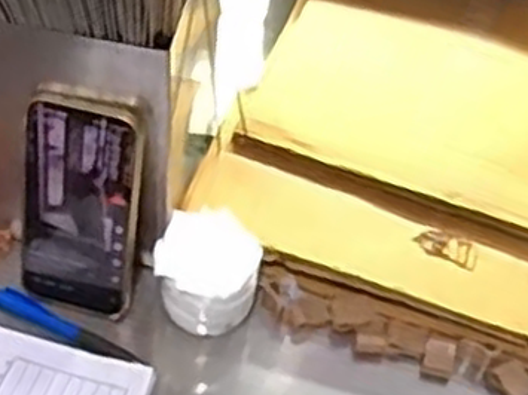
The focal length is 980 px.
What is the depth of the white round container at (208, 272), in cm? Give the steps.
Opposite edges: (208, 209), (208, 337)
Physical size across the view: about 8.6 cm
Apparent size = 337 - 209 = 128 px
Distance from the camera = focal length * physical size / apparent size = 980 * 8.6 / 128 = 65.8 cm
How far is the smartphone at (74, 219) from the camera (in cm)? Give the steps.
Opposite edges: (86, 96), (74, 307)
Physical size across the view: about 13.7 cm
Apparent size = sqrt((86 - 74)^2 + (307 - 96)^2) = 211 px
Distance from the camera = focal length * physical size / apparent size = 980 * 13.7 / 211 = 63.6 cm
